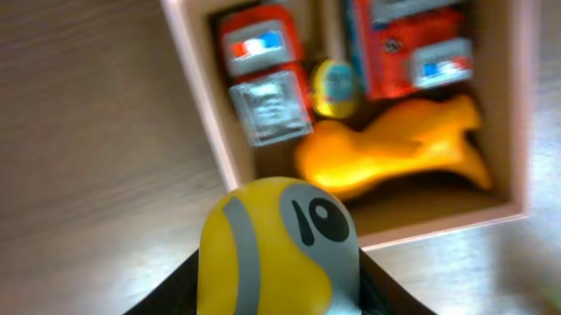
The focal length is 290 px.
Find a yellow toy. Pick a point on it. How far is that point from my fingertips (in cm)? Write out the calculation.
Where the fingertips would meet: at (278, 258), depth ~ 9.5 cm
Yellow toy: at (279, 263), depth ~ 6.7 cm
Ahead = object depth - fingertip depth = 6.7 - 9.5 = -2.8 cm
Right of the fingertips ~ 0.1 cm
Down from the fingertips ~ -0.9 cm
Straight-line distance = sqrt(ahead**2 + right**2 + down**2) = sqrt((-2.8)**2 + 0.1**2 + (-0.9)**2) = 2.9 cm
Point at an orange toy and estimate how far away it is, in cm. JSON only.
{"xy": [412, 143], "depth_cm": 20.2}
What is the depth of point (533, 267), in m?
0.320
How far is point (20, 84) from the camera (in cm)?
27.0
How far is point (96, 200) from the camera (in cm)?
30.8
